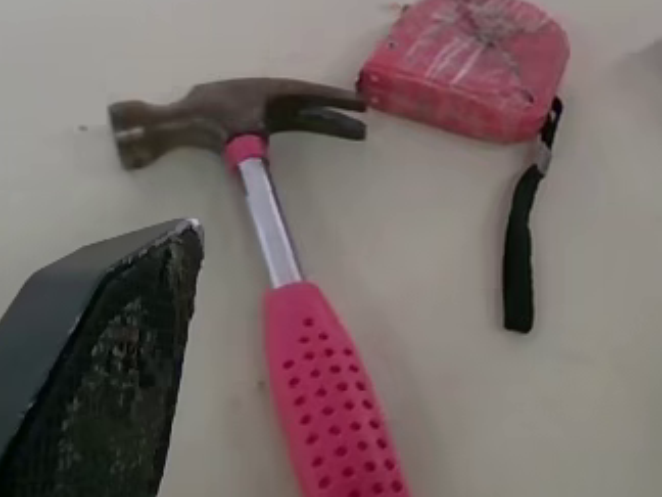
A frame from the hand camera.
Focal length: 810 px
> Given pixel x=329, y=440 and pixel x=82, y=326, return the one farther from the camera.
Pixel x=329, y=440 sits farther back.
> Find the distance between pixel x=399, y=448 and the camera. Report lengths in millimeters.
Maybe 169 mm.
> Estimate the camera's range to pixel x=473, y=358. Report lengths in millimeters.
Maybe 181 mm.
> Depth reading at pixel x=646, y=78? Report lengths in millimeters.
Pixel x=646, y=78 sits about 239 mm away.
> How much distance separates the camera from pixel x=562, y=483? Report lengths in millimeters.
About 162 mm from the camera.
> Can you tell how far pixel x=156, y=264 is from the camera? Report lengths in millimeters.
Maybe 91 mm.
